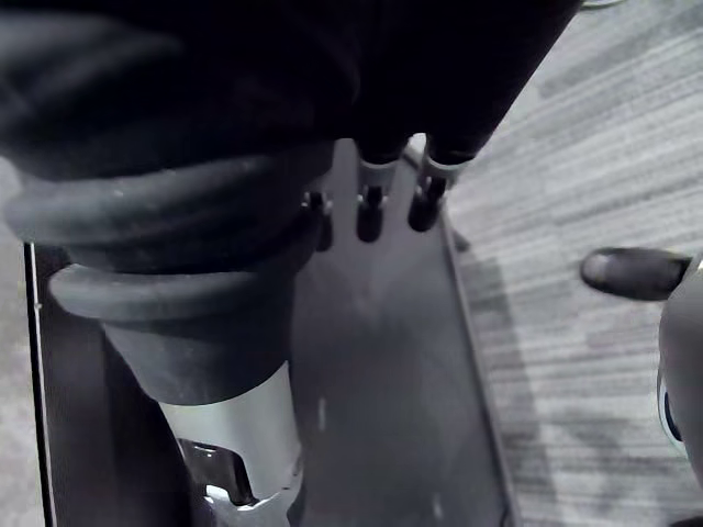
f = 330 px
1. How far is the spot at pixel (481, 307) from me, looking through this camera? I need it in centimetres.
62.6 centimetres from the camera.
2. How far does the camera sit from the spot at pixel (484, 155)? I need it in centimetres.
Close to 62.7 centimetres.
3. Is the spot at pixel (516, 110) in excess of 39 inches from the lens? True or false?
False
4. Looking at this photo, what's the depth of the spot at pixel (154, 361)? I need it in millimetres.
Roughly 67 millimetres.
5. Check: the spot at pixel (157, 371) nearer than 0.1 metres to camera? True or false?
True
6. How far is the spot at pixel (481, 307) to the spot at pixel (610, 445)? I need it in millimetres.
Looks like 274 millimetres.
